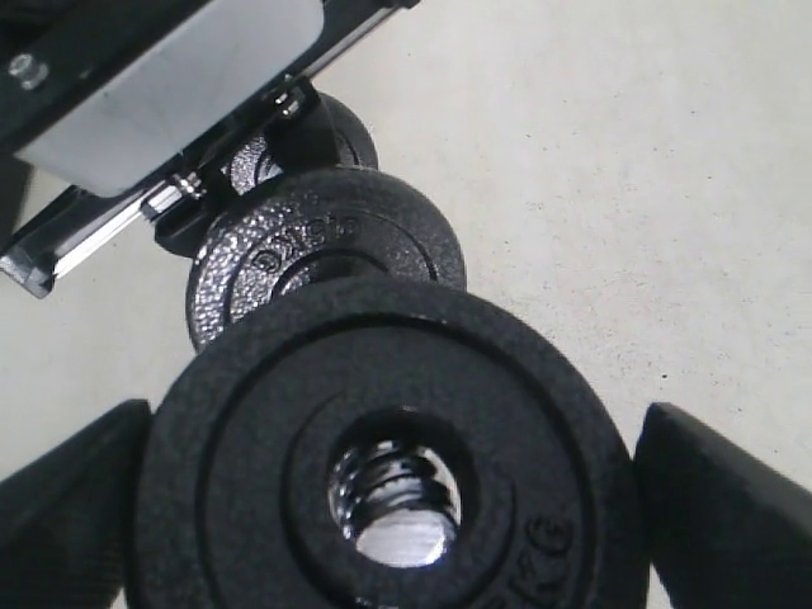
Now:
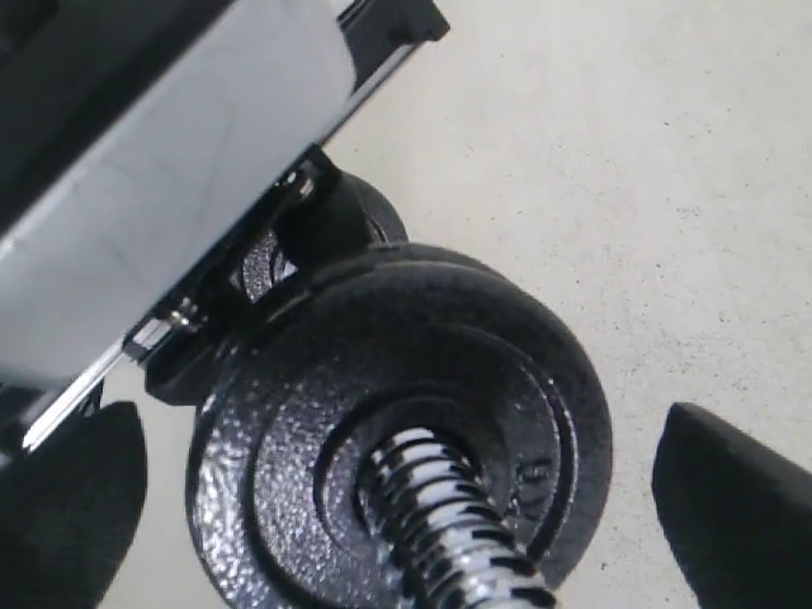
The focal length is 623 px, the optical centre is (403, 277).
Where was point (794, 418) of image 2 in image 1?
[583, 360]
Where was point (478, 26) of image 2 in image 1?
[392, 24]
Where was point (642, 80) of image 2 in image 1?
[516, 98]
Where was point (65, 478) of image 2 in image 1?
on the gripper
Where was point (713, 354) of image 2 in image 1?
[535, 311]
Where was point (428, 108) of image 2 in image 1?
[339, 86]
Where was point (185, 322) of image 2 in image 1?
[190, 190]
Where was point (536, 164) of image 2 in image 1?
[425, 150]
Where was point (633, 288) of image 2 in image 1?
[486, 257]
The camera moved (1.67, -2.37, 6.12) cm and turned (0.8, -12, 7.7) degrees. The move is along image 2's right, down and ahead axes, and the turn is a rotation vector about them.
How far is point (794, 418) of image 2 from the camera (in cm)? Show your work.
Same point in image 1: (583, 360)
Lens distortion: small
Corrected for the turn = (583, 360) rotated by (-0.8, 12, -7.7) degrees = (747, 340)
Parallax in y = 340 - 418 = -78 px
Pixels from centre = 340 - 277 = 63 px
Depth = (focal length * move down - pixels from centre * move ahead) / parallax = (623 * (-2.37) - 63 * 6.12) / (-78) = (-1476.51 - 385.56) / (-78) = -1862.07 / (-78) = 23.9 cm
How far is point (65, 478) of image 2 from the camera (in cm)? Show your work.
Same point in image 1: it moves with the camera, so can't triangulate
Depth by eye: about 9.5 cm
